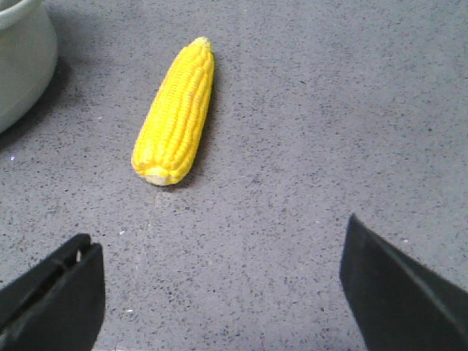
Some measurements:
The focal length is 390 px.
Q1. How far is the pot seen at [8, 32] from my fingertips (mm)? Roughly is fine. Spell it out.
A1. three hundred five millimetres

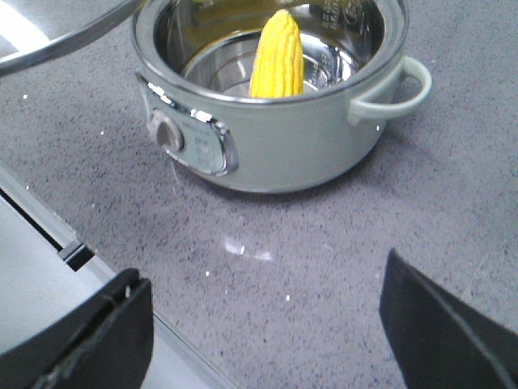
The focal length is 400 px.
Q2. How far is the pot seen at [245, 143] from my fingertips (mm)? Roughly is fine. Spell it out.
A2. two hundred five millimetres

